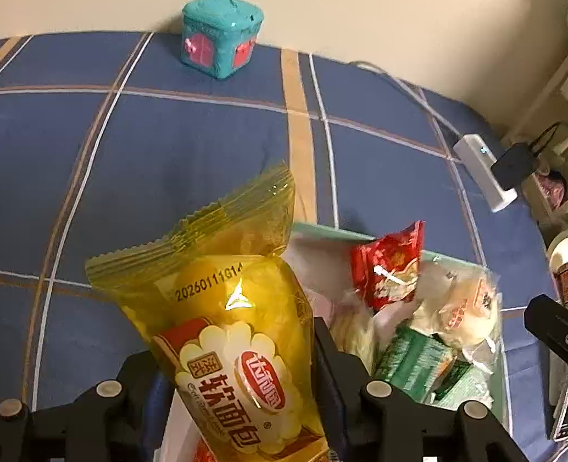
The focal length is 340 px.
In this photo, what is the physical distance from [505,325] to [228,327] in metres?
0.37

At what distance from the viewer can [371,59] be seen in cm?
47.9

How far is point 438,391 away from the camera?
234mm

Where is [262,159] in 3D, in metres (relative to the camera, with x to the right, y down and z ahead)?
(-0.020, -0.070, 0.324)

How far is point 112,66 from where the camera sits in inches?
13.43

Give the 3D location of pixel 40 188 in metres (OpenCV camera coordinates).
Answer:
(-0.213, -0.039, 0.241)

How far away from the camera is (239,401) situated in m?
0.08

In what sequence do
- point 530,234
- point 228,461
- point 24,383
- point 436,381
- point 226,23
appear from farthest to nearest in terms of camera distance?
point 530,234 > point 226,23 > point 436,381 > point 24,383 > point 228,461

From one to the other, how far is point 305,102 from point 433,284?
9.97 inches

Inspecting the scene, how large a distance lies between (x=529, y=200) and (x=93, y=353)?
640 mm

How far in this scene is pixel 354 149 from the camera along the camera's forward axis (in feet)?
1.22

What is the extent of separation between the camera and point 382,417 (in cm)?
6.7

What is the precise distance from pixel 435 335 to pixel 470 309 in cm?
3.7

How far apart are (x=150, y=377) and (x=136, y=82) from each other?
0.36m

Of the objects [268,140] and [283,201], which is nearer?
[283,201]

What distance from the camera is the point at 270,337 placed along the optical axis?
0.09 metres

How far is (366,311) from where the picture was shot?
0.23m

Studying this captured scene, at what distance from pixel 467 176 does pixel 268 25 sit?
353 mm

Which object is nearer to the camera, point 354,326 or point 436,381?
point 354,326

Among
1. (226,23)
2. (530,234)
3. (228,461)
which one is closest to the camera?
(228,461)

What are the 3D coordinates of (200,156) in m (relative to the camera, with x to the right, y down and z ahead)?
(-0.077, -0.070, 0.305)

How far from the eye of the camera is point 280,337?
3.55 inches

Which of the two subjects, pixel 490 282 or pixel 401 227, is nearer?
pixel 490 282
